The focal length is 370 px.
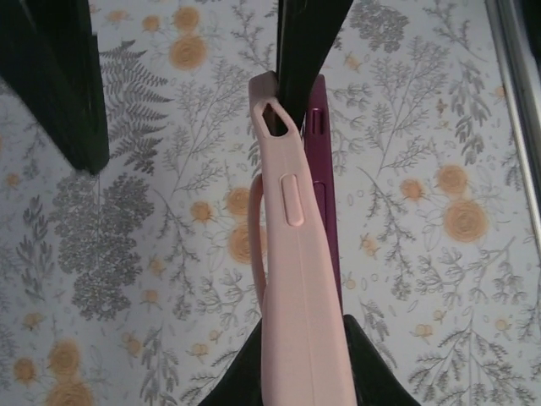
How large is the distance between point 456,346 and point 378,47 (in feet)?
0.973

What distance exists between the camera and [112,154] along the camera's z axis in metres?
0.388

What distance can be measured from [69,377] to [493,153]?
451mm

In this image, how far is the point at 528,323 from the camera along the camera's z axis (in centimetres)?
30.2

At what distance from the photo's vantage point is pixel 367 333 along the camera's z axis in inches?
12.61

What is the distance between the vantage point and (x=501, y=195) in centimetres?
32.4

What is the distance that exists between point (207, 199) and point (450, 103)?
25.7 cm

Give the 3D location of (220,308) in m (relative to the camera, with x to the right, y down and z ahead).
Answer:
(-0.046, 0.097, 0.344)

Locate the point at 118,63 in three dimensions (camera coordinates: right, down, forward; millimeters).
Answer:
(-163, -150, 406)

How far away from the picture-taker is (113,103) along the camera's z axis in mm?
399

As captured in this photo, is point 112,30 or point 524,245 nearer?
point 524,245

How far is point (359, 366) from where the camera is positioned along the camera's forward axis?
0.065 metres

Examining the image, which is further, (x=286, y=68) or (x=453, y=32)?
(x=453, y=32)

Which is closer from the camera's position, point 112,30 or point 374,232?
point 374,232

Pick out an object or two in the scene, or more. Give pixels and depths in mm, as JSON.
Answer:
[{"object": "purple phone", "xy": [323, 135], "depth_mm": 110}, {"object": "pink phone case", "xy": [304, 278], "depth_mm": 69}]

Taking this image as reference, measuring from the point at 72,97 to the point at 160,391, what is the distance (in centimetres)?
29.8

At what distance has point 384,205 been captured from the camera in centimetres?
33.8

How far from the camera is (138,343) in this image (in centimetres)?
34.9
